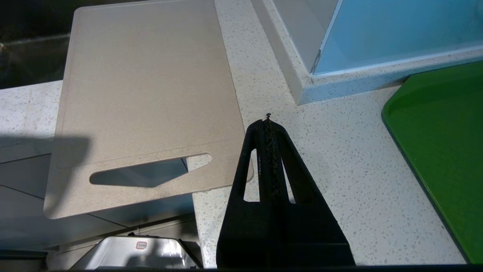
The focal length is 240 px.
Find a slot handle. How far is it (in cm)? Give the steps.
Location: (149, 174)
Edge pixels: (93, 184), (188, 168)
Apparent size = √((188 - 93)² + (184 - 168)²) = 96 px
Real size ≈ 11.5 cm
Distance = focal length · real size / apparent size = 240 · 11.5 / 96 = 28.8 cm
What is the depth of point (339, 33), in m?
0.270
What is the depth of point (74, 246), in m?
1.035
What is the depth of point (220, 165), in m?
0.297
